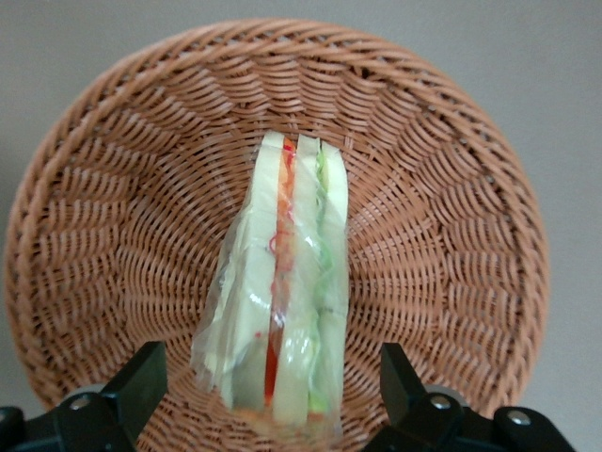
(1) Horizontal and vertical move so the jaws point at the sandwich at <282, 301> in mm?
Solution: right 4 / up 29
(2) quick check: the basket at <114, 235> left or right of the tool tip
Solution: left
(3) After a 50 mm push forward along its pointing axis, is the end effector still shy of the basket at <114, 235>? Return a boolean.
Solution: true
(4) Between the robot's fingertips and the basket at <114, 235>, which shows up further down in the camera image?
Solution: the robot's fingertips
